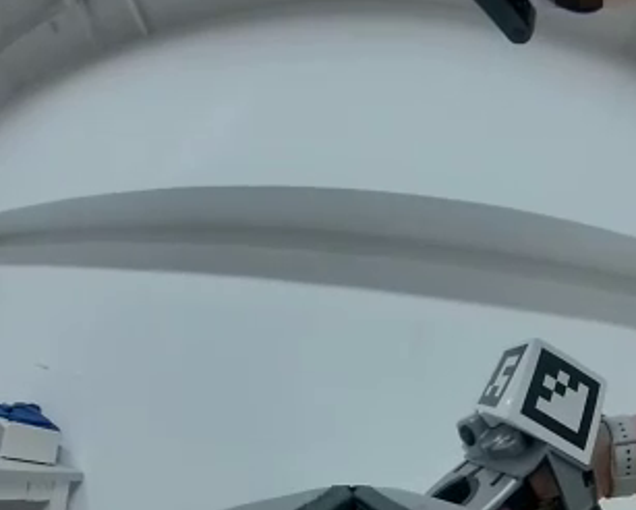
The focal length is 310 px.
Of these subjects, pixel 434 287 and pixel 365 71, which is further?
pixel 365 71

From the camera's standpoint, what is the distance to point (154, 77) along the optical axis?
1.351 m

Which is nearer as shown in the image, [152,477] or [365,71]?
[152,477]

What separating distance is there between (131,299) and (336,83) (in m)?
0.908

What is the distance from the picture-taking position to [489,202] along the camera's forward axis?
643mm

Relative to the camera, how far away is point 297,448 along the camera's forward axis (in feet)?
1.809

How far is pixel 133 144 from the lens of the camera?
39.33 inches

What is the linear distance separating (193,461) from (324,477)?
292 mm

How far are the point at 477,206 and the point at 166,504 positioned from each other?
3.134 feet

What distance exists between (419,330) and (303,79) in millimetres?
905

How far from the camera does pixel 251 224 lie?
0.899 m

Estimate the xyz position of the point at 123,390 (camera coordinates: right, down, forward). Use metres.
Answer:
(-0.503, 0.316, 0.679)

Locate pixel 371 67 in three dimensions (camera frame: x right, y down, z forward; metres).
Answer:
(0.174, -0.667, 1.065)

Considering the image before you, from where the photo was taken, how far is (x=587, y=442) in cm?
12.8

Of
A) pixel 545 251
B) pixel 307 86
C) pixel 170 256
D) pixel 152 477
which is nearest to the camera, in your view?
pixel 152 477

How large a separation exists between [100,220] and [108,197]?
0.570 feet

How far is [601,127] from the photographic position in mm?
803

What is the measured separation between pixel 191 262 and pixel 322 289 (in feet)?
1.285

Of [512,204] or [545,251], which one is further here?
[545,251]

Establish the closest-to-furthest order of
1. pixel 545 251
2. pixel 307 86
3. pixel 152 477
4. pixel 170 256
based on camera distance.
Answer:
pixel 152 477 → pixel 545 251 → pixel 170 256 → pixel 307 86

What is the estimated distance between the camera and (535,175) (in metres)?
0.678

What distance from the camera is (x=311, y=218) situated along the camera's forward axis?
825 millimetres

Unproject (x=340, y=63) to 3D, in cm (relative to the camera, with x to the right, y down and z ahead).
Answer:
(7.1, -70.5, 111.2)
